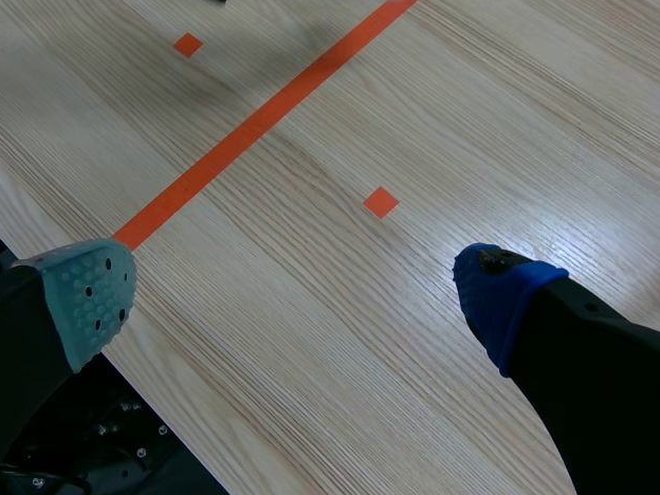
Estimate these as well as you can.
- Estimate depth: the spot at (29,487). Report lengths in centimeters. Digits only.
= 41.7
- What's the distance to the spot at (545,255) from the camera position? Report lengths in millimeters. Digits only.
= 300
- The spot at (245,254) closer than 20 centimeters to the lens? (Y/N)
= N
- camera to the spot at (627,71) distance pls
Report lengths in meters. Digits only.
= 0.353
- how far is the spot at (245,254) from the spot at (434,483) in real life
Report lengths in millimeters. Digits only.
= 195
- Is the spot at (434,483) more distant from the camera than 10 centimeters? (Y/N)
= Y
